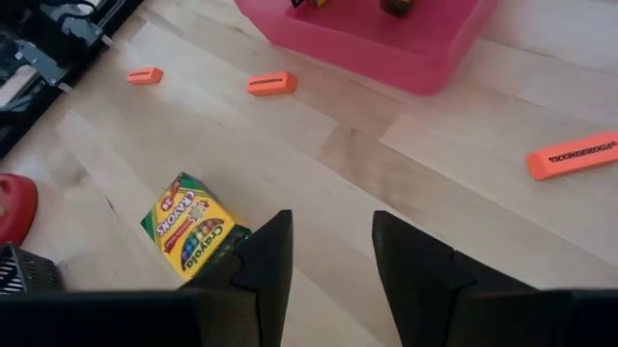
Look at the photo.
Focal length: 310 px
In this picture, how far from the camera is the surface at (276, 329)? Depth: 7.7cm.
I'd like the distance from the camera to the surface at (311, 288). Depth: 27.1cm.
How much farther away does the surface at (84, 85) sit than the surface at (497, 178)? by 27.3cm
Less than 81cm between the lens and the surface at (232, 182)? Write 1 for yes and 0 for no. 1
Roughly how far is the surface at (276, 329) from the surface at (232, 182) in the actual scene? It comes to 27.7cm.
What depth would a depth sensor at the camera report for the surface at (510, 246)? Its depth is about 23.2cm.
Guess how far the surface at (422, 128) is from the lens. Approximately 29.0cm.
